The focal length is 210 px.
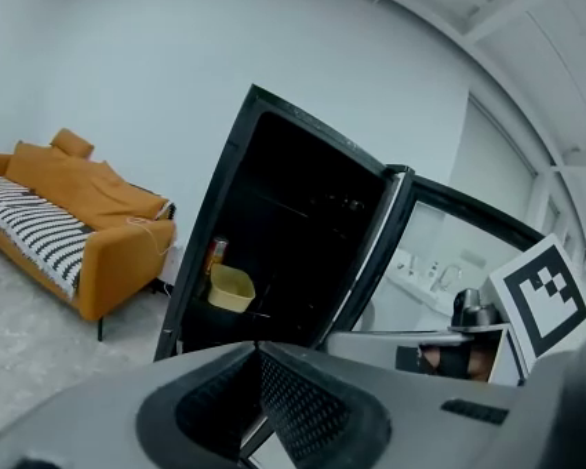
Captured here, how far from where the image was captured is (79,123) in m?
0.894

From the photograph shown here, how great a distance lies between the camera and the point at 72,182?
2.639 feet

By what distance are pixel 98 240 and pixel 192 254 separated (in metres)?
0.526

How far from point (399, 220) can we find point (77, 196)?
4.954 feet

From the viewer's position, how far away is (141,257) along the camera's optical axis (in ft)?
2.695

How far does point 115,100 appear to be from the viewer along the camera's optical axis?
3.039ft

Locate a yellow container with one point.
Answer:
(229, 288)

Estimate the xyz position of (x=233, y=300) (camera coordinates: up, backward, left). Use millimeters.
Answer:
(-149, -441, 131)

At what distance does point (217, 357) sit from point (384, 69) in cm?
171.0

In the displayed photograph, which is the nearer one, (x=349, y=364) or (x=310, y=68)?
(x=349, y=364)

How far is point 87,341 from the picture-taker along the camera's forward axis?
57.9 centimetres

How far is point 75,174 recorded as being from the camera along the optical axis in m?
0.809

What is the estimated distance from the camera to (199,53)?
97.4cm

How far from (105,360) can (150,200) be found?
0.846 meters

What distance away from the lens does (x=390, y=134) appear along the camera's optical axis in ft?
4.029

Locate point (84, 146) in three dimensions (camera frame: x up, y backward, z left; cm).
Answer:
(62.6, -92.1, 136.9)

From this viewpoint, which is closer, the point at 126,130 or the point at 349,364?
the point at 349,364

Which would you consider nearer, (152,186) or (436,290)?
(436,290)
